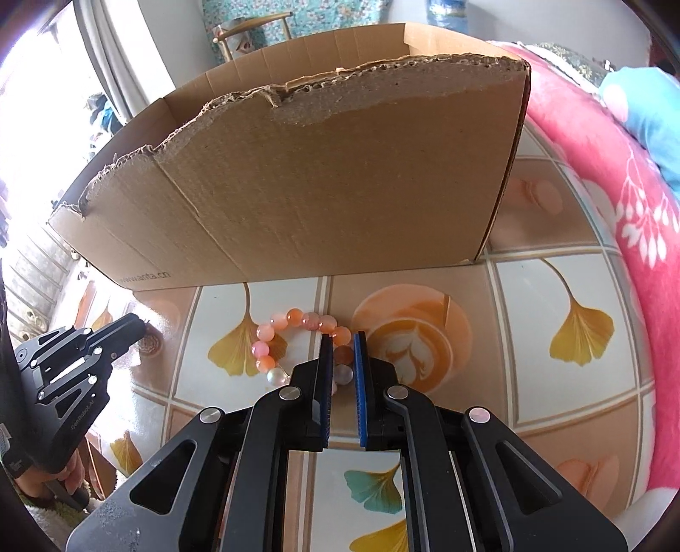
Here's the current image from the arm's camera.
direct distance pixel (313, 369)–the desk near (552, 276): 141 millimeters
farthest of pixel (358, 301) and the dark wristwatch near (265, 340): Dark wristwatch not found
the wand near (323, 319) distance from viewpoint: Wand not visible
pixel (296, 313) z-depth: 137 millimeters
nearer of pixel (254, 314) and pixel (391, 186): Pixel (391, 186)
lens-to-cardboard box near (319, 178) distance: 91 millimeters
